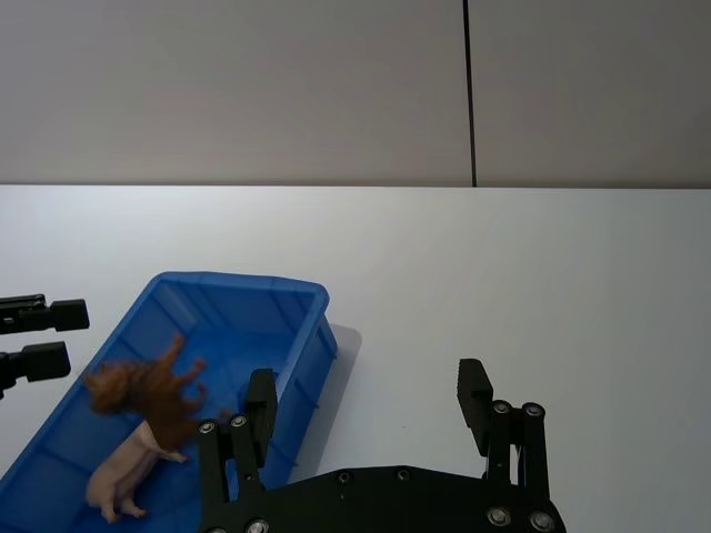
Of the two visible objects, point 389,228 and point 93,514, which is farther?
point 389,228

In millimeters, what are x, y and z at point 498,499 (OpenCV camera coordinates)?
(37, 59, 111)

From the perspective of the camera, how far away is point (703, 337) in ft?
1.073

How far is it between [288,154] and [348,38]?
17.2cm

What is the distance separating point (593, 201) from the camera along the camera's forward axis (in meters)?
0.439

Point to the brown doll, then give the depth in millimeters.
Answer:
(154, 391), 292 millimeters

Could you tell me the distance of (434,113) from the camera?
1.508ft

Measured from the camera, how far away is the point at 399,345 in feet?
1.247

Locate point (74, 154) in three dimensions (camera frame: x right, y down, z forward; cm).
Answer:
(-43.8, -17.7, 68.3)

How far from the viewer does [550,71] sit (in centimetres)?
39.4

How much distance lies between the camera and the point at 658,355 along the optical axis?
0.325 metres

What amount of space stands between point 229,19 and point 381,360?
37.8cm

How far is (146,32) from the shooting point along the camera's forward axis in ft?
1.616

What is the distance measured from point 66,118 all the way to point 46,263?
0.215 m

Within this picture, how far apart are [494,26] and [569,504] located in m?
0.378

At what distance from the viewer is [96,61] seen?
21.25 inches

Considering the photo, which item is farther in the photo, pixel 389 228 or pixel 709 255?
pixel 389 228

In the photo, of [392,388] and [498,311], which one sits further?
[498,311]
